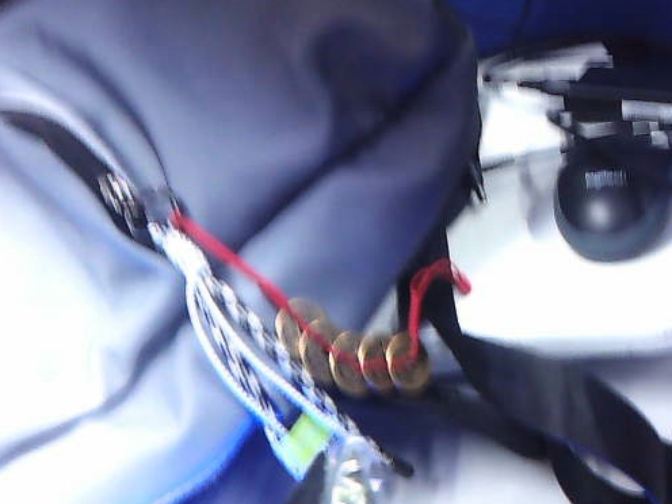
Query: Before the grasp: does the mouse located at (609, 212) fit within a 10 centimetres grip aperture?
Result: Yes.
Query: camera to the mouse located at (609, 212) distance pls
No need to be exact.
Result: 30 centimetres.
